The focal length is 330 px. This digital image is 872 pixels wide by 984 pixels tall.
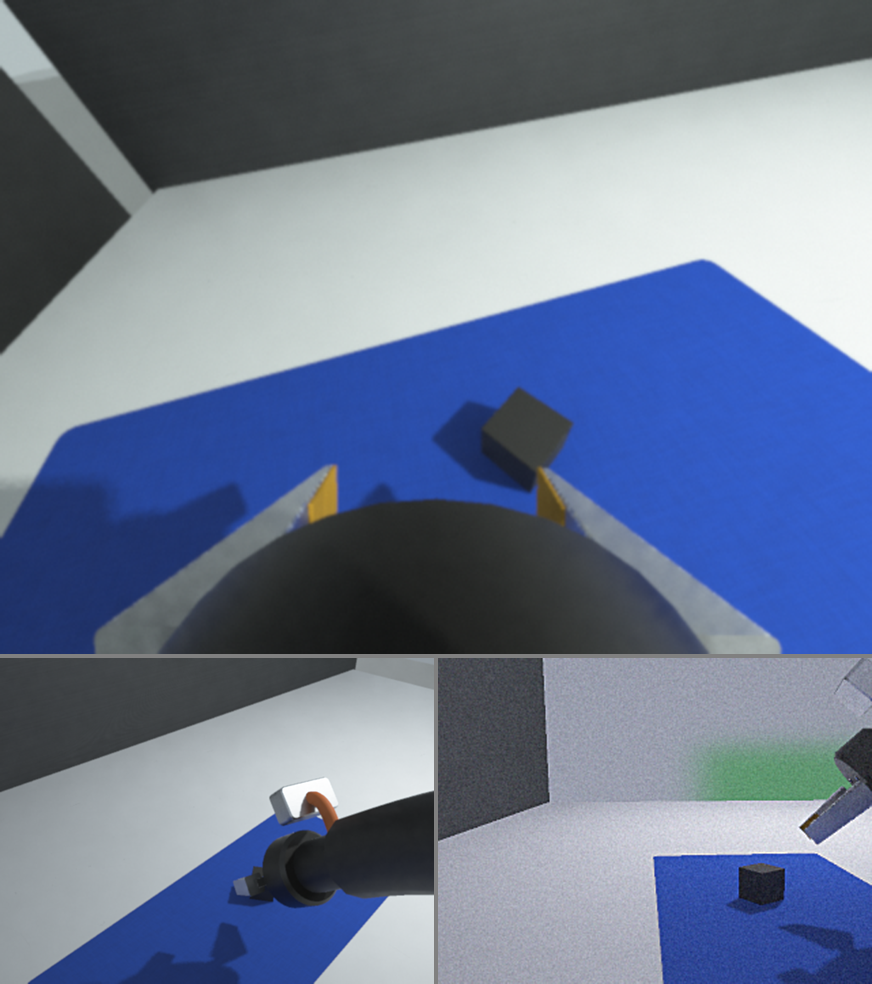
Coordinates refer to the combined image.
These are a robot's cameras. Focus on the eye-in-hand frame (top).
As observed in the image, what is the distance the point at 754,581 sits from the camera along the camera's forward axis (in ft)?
0.460

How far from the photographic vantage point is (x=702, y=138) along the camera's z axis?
0.429m

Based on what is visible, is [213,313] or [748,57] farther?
[748,57]

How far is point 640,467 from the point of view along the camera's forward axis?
0.175m

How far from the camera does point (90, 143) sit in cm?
141.1

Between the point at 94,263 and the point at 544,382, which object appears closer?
the point at 544,382

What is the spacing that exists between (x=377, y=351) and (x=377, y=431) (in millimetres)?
65

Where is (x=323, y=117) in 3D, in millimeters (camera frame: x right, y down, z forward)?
(-169, -318, 494)

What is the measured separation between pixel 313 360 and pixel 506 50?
51.6 centimetres

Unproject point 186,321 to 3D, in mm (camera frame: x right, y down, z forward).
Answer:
(-229, -5, 301)

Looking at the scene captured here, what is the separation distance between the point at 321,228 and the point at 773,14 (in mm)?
741

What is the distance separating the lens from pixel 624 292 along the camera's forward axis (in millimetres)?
262

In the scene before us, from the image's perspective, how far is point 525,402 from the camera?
17.2cm

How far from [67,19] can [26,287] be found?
1.050 feet

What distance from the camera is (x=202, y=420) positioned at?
0.744ft

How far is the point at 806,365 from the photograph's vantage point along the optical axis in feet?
0.666

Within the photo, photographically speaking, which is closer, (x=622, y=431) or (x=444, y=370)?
(x=622, y=431)
